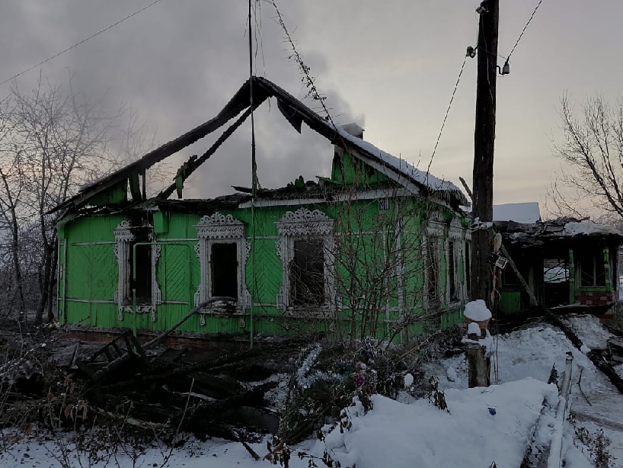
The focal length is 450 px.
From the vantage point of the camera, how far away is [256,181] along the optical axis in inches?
398

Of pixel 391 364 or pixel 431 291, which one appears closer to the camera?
pixel 391 364

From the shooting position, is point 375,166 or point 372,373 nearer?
point 372,373

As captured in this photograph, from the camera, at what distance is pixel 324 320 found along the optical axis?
28.8 ft

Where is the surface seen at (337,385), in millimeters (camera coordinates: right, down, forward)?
(306, 1782, 5303)

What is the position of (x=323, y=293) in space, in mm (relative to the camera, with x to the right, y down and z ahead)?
(224, 1160, 8861)

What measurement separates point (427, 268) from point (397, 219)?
338 centimetres

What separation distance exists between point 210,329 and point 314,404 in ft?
18.4

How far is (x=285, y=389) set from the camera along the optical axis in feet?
24.8

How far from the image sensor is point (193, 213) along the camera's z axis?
1086 cm

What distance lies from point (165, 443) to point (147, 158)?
739 centimetres

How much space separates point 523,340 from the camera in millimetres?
10995

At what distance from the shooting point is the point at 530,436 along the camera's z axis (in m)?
4.84

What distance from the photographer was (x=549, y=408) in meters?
5.99

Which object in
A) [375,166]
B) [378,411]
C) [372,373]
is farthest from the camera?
[375,166]

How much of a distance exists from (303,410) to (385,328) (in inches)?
145

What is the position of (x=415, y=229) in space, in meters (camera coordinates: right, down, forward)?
(2.11, -0.08, 9.41)

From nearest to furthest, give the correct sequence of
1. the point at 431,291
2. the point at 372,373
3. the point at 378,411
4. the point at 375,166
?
1. the point at 378,411
2. the point at 372,373
3. the point at 375,166
4. the point at 431,291

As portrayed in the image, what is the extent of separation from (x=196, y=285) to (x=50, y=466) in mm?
5714

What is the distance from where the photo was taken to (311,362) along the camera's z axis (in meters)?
5.86

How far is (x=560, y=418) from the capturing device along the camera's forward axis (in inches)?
214

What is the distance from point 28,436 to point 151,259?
6.56m

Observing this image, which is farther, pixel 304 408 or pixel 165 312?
pixel 165 312
